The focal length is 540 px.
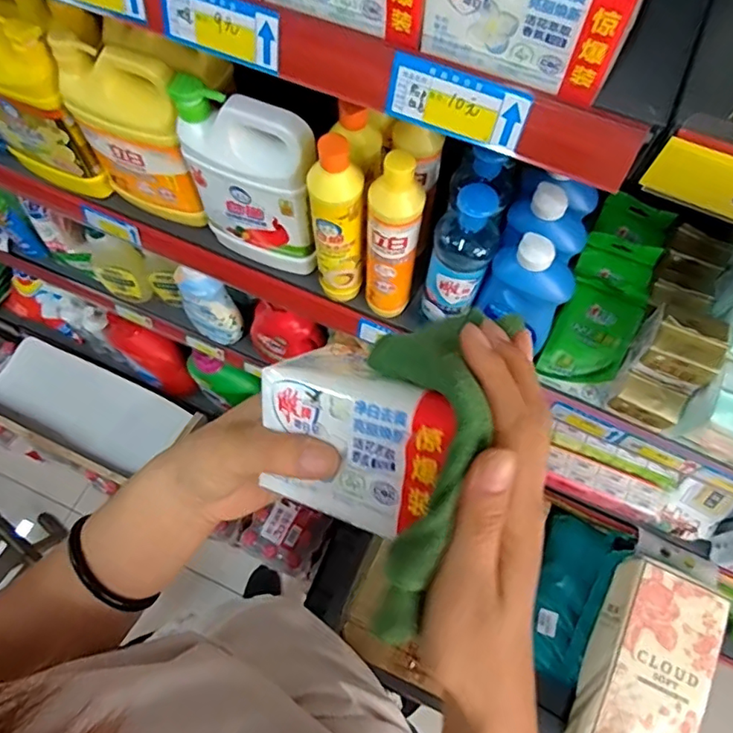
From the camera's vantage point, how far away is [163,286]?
101.0cm

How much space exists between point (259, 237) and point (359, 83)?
28.1cm

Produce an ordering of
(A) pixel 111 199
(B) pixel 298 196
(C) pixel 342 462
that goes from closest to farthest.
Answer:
(C) pixel 342 462 → (B) pixel 298 196 → (A) pixel 111 199

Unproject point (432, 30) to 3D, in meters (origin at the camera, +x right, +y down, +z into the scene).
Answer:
(0.038, -0.193, 0.317)

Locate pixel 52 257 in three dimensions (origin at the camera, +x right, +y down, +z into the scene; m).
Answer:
(-0.607, -0.210, 1.061)

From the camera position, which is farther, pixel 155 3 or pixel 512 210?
pixel 512 210

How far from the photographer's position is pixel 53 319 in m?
1.404

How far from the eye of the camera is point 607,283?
61.7 centimetres

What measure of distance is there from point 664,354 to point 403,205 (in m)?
0.294

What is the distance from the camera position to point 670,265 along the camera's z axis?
63.8 cm

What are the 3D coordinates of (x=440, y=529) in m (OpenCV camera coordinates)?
(0.031, 0.067, 0.224)

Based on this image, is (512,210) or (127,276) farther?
(127,276)

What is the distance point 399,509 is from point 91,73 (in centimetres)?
55.7

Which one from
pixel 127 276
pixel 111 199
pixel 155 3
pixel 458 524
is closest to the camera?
pixel 458 524

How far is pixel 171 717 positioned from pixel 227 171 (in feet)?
1.573

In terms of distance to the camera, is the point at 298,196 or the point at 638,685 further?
the point at 638,685

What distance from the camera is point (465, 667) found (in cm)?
23.1

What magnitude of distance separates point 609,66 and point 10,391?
147.5cm

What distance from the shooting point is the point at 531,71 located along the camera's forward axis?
1.027 ft

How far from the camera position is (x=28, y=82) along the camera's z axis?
586 mm

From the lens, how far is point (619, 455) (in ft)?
2.925

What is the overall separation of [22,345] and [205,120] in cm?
109.4

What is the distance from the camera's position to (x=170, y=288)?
3.318 feet
